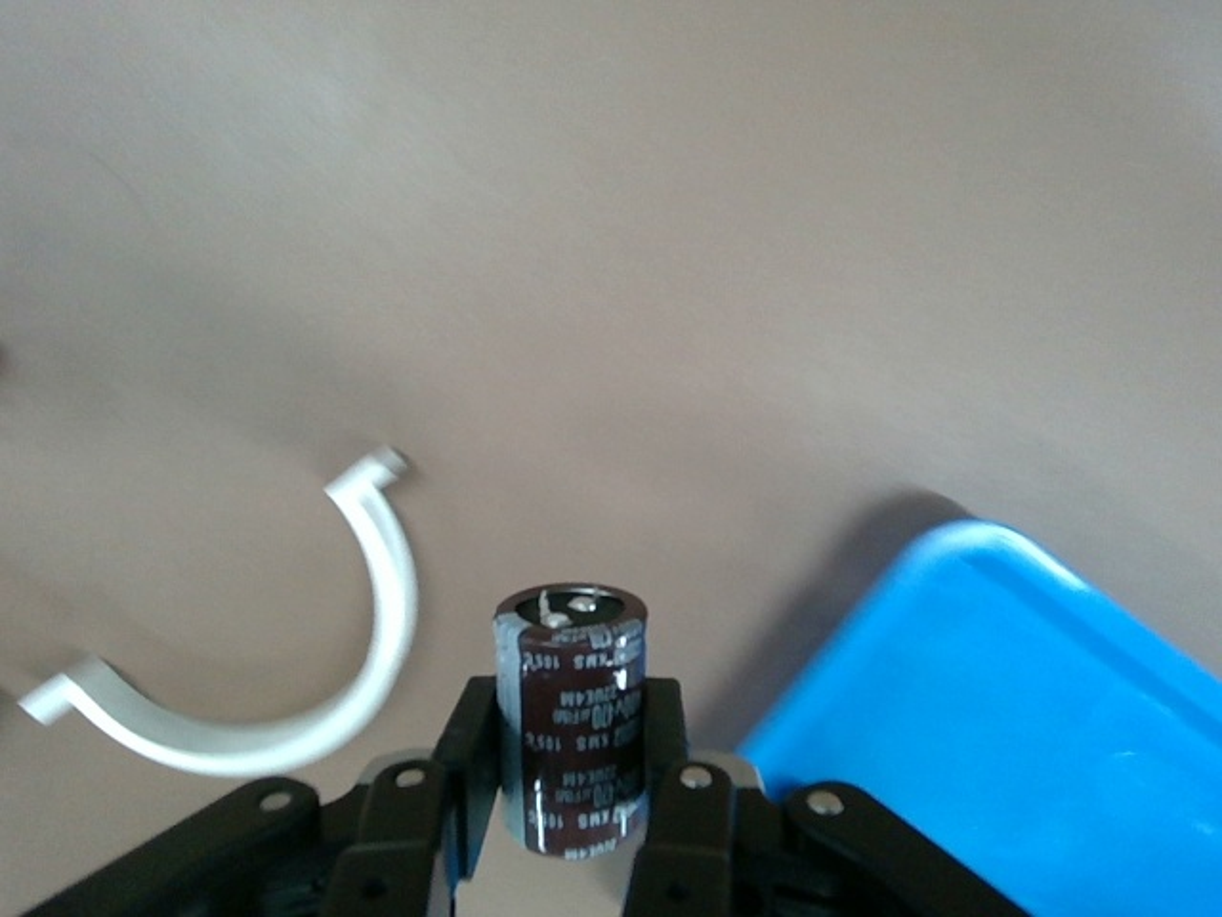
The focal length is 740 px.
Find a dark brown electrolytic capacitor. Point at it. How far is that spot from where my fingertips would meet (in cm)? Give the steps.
Where the fingertips would meet: at (570, 746), depth ~ 16.4 cm
Dark brown electrolytic capacitor: at (573, 709), depth ~ 13.5 cm
Forward = object depth - fingertip depth = 13.5 - 16.4 = -2.9 cm
Right of the fingertips ~ 0.2 cm
Down from the fingertips ~ -1.8 cm
Straight-line distance = sqrt(forward**2 + right**2 + down**2) = sqrt((-2.9)**2 + 0.2**2 + (-1.8)**2) = 3.4 cm
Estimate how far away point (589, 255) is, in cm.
31.2
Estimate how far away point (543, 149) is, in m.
0.302
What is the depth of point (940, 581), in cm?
34.8
